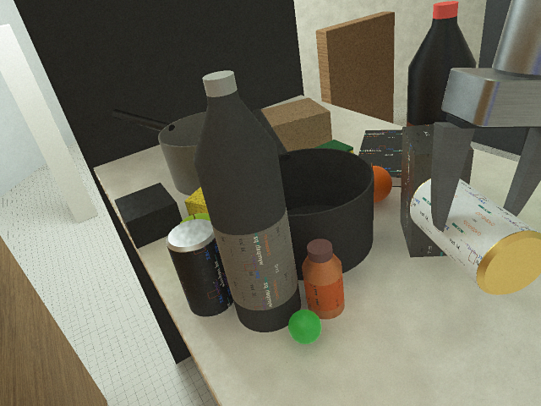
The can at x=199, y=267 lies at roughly 19.1 inches from the camera.
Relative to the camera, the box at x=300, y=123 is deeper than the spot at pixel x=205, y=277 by 15.2 inches.
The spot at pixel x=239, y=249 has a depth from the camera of 16.9 inches.
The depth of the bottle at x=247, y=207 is 15.7 inches.
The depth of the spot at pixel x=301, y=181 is 27.4 inches.
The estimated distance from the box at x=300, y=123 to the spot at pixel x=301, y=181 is 9.0 inches.
